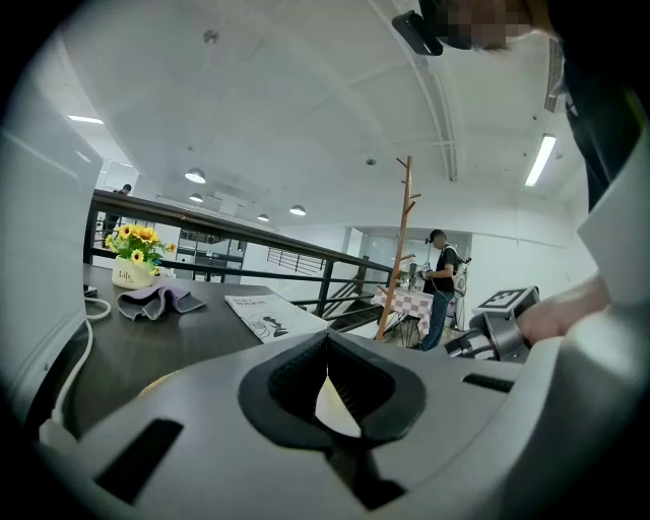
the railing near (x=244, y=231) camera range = 2ft
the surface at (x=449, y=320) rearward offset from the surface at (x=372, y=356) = 9ft
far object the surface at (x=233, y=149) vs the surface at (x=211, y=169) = the surface at (x=211, y=169)
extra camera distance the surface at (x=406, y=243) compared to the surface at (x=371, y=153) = 5ft
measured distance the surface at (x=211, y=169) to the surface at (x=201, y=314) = 18ft
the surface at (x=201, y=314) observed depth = 1ft
